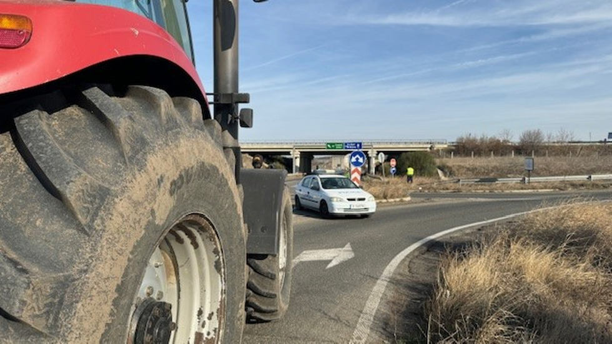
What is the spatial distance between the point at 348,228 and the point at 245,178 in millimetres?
9578

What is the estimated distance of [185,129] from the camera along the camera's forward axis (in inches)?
78.0

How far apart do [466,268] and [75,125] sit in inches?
193

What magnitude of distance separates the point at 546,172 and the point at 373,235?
54911 mm

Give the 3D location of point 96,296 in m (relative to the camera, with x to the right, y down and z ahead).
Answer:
(-0.59, 0.35, 1.34)

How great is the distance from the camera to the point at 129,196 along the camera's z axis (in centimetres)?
148

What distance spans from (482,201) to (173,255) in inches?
889

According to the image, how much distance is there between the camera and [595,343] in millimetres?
3656

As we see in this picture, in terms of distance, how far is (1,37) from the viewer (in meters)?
1.25

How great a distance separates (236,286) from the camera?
2529 millimetres

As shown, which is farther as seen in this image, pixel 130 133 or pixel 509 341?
pixel 509 341

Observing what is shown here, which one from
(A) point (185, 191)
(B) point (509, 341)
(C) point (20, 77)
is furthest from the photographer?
(B) point (509, 341)

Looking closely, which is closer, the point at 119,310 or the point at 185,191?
the point at 119,310

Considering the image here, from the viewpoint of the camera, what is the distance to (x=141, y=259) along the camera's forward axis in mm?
1534

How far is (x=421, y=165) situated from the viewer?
54.2 meters

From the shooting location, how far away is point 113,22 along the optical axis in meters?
1.61

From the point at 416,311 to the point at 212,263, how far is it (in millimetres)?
3433

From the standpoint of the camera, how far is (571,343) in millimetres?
3725

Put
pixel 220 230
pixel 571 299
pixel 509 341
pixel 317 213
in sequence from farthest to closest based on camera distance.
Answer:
pixel 317 213 → pixel 571 299 → pixel 509 341 → pixel 220 230

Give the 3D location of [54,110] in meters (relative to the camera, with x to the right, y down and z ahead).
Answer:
(-0.77, -0.19, 1.48)

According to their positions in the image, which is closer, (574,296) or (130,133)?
(130,133)

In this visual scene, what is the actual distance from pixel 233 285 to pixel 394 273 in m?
5.24

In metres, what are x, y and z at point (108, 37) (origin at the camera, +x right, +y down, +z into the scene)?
(-0.63, -0.43, 1.54)
